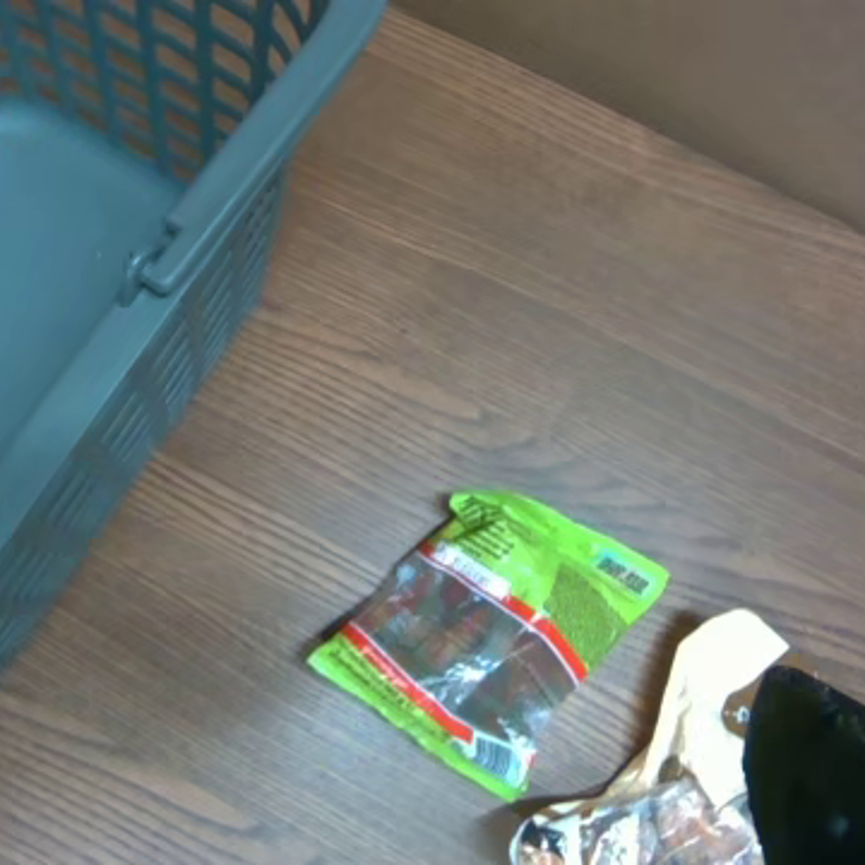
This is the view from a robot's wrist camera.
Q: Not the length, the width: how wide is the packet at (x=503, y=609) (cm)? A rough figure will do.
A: roughly 12 centimetres
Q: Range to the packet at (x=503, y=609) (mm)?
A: roughly 440 millimetres
